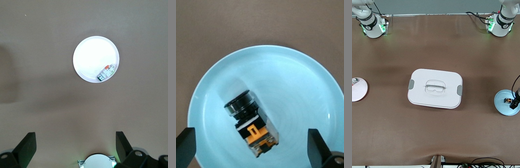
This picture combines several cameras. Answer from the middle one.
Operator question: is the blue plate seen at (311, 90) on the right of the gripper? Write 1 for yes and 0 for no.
1
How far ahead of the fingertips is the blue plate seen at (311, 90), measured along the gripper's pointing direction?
6.4 centimeters.
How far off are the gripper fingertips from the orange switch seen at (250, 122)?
3.7 centimeters.
